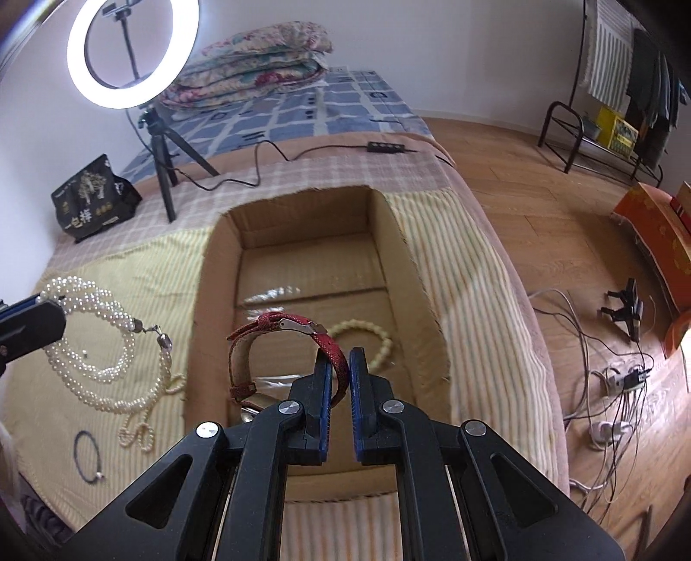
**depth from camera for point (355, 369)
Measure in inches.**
4.0 in

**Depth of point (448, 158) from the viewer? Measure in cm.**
44.9 cm

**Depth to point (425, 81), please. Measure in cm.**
114.8 cm

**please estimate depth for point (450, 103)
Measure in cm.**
125.1 cm

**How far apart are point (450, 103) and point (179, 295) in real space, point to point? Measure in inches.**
68.5 in

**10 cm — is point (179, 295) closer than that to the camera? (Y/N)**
N

